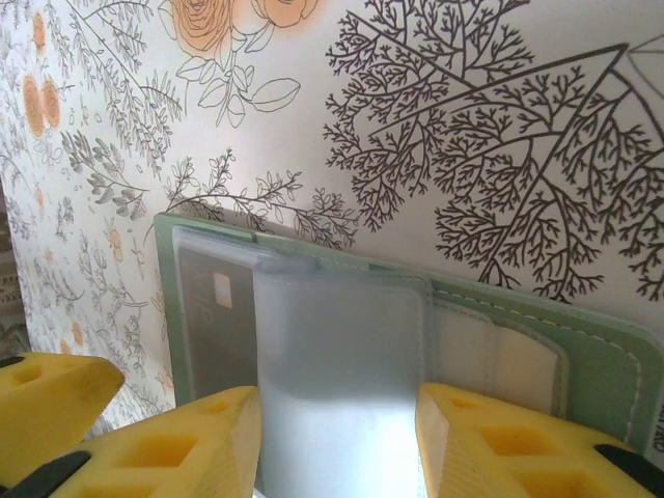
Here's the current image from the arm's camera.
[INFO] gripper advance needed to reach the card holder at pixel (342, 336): 0.8 cm
